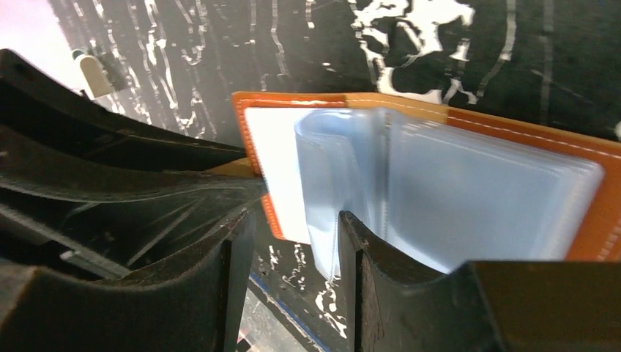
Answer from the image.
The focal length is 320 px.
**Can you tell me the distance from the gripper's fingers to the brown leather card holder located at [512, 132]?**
approx 0.093 meters

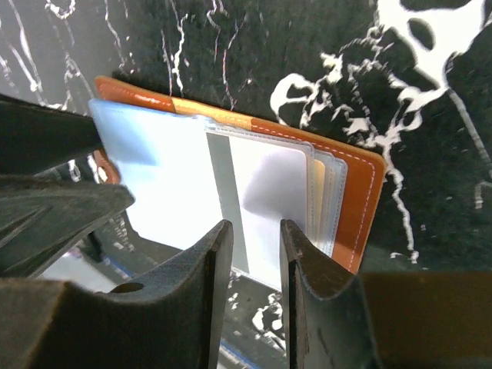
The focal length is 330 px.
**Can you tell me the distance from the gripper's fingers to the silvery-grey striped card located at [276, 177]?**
approx 0.025 meters

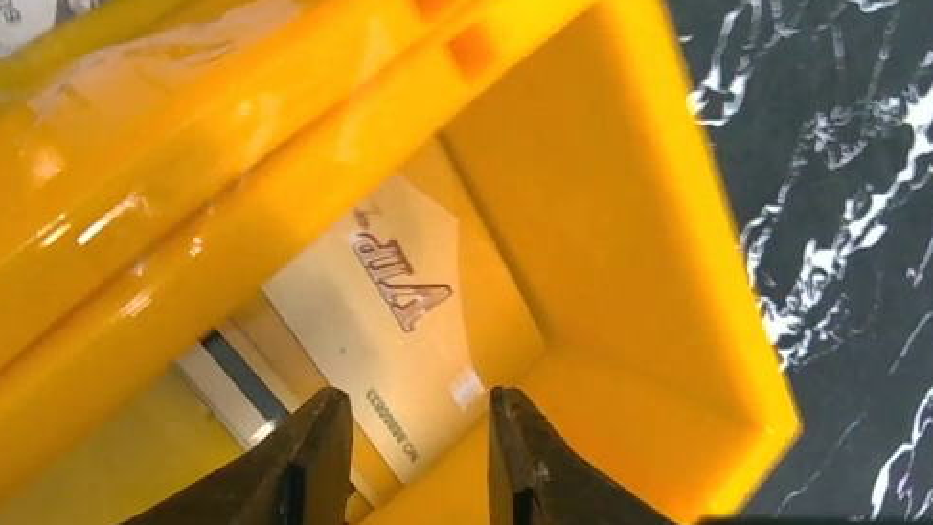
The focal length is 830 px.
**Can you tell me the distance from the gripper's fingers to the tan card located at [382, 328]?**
approx 0.048 meters

